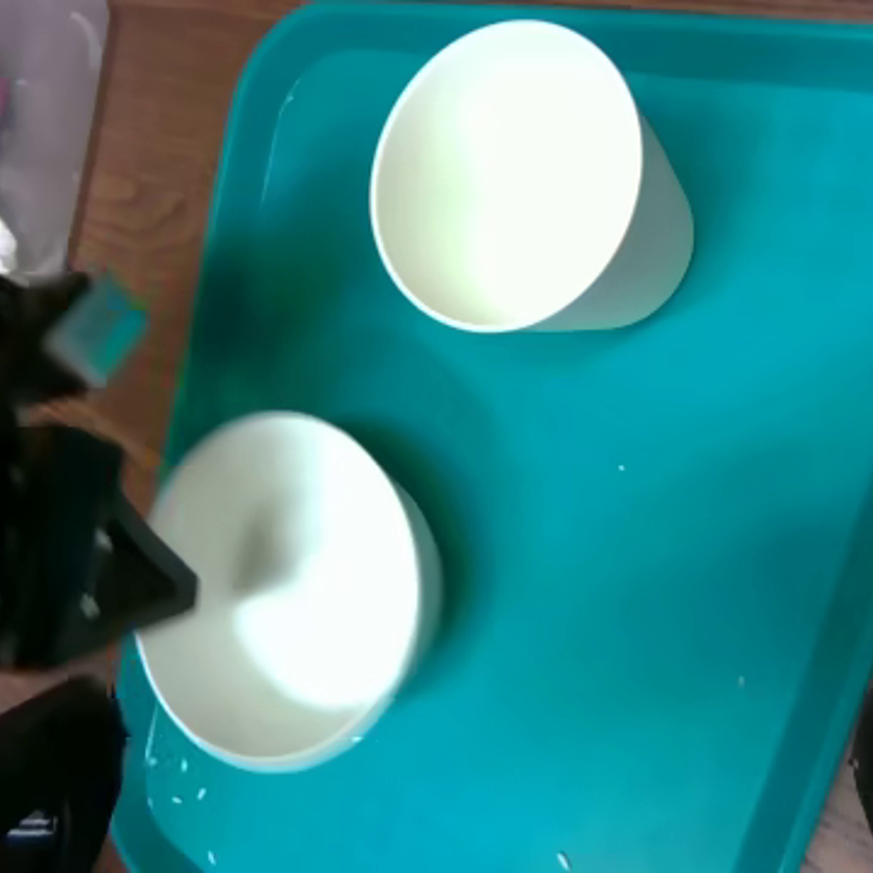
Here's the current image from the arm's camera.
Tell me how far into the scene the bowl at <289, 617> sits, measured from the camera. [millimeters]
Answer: about 315 millimeters
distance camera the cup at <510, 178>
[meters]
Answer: about 0.196 meters
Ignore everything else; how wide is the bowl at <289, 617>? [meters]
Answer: about 0.121 meters
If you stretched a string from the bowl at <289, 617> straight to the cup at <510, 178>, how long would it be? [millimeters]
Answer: about 200 millimeters
